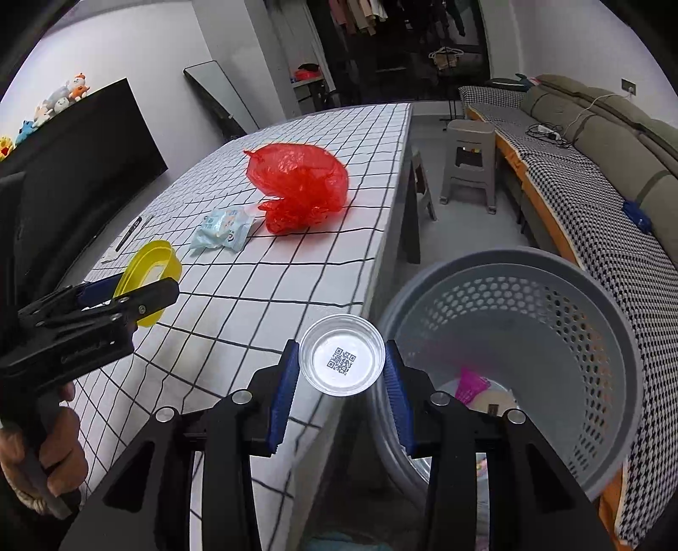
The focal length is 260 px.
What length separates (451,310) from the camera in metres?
0.279

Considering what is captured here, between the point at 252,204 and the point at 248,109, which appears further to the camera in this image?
the point at 248,109

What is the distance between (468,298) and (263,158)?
0.272 m

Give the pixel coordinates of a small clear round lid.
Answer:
(342, 360)

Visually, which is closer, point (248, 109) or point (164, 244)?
point (164, 244)

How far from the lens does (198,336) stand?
0.217 m

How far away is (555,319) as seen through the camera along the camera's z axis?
0.225 m

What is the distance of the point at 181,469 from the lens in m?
0.050

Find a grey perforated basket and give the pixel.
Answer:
(593, 339)

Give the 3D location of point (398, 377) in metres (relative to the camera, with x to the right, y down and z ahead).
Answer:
(0.021, 0.032, 0.090)

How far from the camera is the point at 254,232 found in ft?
1.026

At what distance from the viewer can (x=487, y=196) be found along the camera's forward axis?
132.0cm

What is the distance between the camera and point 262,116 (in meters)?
1.959

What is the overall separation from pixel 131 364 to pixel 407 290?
1.006 ft

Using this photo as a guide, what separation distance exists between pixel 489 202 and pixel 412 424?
1641 mm

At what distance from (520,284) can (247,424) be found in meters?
0.294

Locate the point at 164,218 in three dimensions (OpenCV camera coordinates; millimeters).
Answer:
(-412, -165, 495)

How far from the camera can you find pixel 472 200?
1.454 meters

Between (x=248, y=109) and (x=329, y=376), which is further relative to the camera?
(x=248, y=109)
